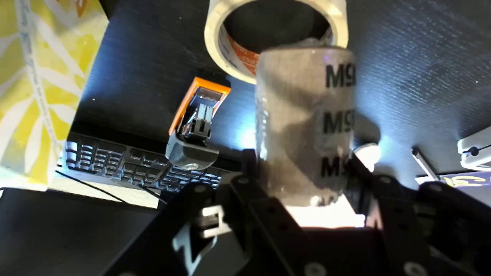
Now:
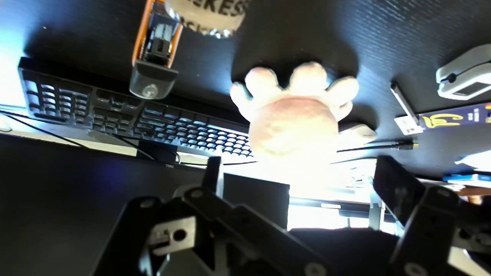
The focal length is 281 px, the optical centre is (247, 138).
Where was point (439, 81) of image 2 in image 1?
[461, 152]
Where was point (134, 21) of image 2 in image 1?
[174, 97]
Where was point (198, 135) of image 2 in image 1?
hidden
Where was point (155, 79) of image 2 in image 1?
[198, 160]
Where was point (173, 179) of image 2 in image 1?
hidden
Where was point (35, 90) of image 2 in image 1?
[75, 149]
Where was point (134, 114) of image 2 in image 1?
[161, 169]
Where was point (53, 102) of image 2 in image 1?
[89, 159]
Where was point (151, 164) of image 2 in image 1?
hidden
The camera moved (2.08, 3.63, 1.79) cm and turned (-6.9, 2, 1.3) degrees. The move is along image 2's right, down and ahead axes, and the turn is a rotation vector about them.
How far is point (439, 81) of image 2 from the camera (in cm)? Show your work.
Match in image 1: (461, 152)
Lens distortion: small
Without the rotation = (461, 152) rotated by (6.9, -2, -1.3) degrees = (446, 114)
Shift in y = 114 − 81 = 33 px
Pixels from centre = 114 − 138 = -24 px
Depth = (focal length × move down − pixels from centre × move ahead) / shift = (281 × 3.63 − (-24) × 1.79) / 33 = (1020.03 − (-42.96)) / 33 = 1062.99 / 33 = 32.2 cm
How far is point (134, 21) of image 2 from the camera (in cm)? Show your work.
Match in image 1: (174, 97)
Lens distortion: small
Without the rotation = (174, 97) rotated by (6.9, -2, -1.3) degrees = (160, 63)
Shift in y = 63 − 21 = 42 px
Pixels from centre = 63 − 138 = -75 px
Depth = (focal length × move down − pixels from centre × move ahead) / shift = (281 × 3.63 − (-75) × 1.79) / 42 = (1020.03 − (-134.25)) / 42 = 1154.28 / 42 = 27.5 cm
